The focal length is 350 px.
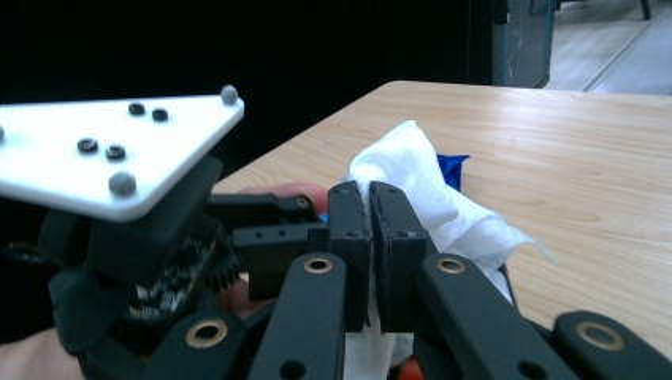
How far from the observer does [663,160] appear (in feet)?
1.026

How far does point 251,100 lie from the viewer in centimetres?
111.9

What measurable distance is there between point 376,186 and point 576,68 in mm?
2518

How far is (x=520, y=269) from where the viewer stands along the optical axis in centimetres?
25.5

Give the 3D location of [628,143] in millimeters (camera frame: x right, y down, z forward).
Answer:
(296, -47, 344)

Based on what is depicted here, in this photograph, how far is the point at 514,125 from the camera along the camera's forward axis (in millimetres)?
428

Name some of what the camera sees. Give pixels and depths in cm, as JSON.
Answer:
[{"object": "packet", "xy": [452, 168], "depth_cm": 31.3}, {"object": "wipe", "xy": [412, 179], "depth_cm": 12.3}]

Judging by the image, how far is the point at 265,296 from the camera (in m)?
0.167

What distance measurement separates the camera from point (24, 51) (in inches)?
29.25

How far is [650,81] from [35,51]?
2.434m

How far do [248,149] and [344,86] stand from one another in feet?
1.636

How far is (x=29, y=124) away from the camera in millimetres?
92

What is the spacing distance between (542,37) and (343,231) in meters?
2.043

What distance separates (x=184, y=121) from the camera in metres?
0.103

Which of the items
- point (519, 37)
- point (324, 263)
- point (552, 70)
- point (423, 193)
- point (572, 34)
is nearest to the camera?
point (324, 263)

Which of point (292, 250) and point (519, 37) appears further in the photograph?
point (519, 37)

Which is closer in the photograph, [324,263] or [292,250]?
[324,263]

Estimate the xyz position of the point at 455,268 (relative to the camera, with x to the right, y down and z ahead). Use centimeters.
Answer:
(2.4, 1.6, 7.0)
